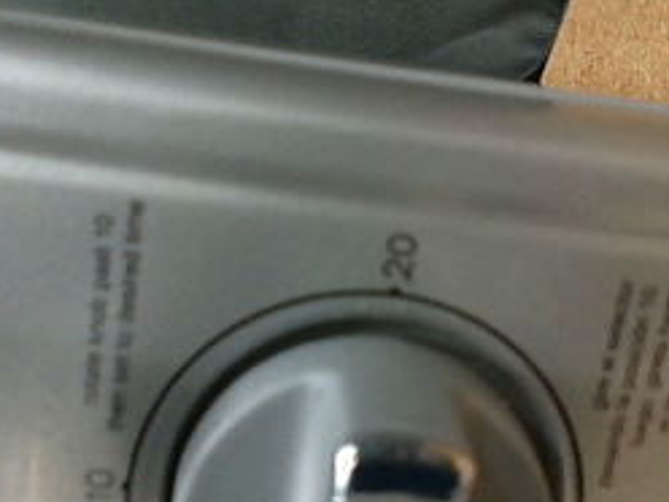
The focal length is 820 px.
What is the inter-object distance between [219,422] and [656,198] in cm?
4.4

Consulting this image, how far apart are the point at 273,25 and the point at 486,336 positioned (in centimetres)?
29.1

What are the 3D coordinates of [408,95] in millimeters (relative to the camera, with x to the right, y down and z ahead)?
(7, -14, 74)

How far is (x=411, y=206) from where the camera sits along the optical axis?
73 mm

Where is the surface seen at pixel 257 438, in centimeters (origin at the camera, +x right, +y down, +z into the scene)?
(-0.7, 1.6, 7.2)

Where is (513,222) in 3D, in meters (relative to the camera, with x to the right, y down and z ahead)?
(0.016, -0.003, 0.073)

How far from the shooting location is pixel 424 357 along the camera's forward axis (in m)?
0.07

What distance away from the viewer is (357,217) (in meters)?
0.07

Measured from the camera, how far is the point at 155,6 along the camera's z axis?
34.3 cm

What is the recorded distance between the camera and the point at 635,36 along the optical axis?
26.7 cm

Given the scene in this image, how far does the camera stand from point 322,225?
0.238 feet

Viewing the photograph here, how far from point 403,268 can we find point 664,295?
0.080ft

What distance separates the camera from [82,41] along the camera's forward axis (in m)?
0.07

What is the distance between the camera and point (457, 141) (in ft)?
0.24

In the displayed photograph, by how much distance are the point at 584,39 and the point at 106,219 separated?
10.48 inches

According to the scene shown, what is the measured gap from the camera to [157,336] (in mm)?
74

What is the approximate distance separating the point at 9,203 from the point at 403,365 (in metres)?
0.04
